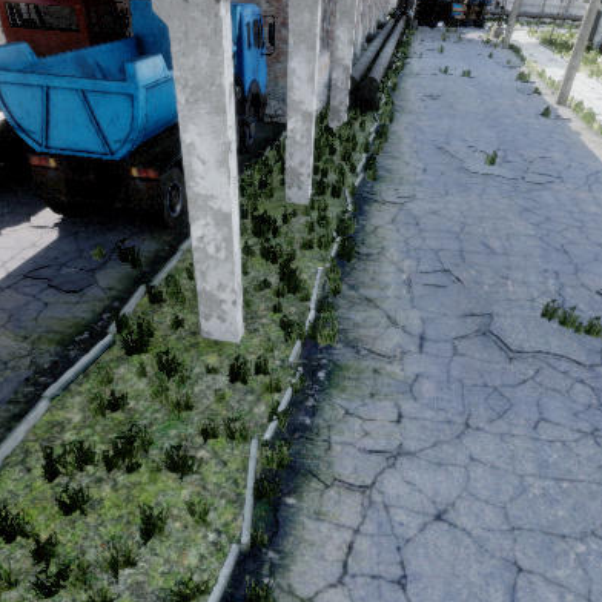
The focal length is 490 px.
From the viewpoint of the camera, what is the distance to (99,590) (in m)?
4.08

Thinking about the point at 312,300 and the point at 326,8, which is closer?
the point at 312,300

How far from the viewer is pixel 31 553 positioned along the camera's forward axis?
436 cm

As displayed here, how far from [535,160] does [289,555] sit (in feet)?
52.2

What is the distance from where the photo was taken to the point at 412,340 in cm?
802

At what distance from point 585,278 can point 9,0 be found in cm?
1732

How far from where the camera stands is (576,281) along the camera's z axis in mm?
9976

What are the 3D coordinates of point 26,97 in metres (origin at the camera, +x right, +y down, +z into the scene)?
(-4.89, -3.52, 9.44)

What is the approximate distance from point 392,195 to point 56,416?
1019cm

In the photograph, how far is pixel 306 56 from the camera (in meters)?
11.2

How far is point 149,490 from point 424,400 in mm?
3832

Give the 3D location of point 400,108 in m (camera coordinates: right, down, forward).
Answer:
(4.30, -8.12, 22.76)

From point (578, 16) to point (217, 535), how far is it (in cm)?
7832

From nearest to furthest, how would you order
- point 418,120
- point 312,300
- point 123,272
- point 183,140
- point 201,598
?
point 201,598, point 183,140, point 312,300, point 123,272, point 418,120

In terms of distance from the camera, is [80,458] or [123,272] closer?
[80,458]

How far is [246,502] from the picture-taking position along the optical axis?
506 cm

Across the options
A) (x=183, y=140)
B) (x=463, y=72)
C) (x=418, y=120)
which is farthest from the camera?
(x=463, y=72)

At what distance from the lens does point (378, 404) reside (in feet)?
21.7

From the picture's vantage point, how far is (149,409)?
6421 millimetres

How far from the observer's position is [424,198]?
13.5 meters

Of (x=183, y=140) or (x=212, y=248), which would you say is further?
(x=212, y=248)

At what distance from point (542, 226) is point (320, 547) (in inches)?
408

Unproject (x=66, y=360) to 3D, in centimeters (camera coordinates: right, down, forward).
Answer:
(-346, 92, 723)
